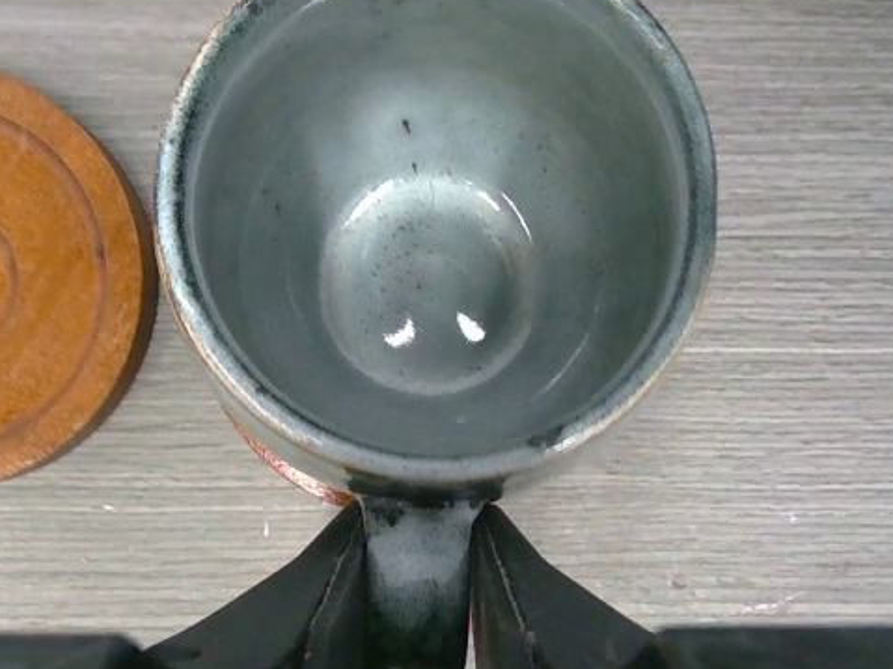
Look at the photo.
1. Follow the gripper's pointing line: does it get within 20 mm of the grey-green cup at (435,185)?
No.
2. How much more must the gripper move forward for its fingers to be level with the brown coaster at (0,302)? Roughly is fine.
7 cm.
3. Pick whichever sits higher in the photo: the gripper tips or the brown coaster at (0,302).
The brown coaster at (0,302).
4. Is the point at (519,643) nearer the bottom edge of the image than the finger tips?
Yes.
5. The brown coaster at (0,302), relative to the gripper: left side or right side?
Left.
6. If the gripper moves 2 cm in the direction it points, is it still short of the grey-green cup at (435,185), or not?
Yes.
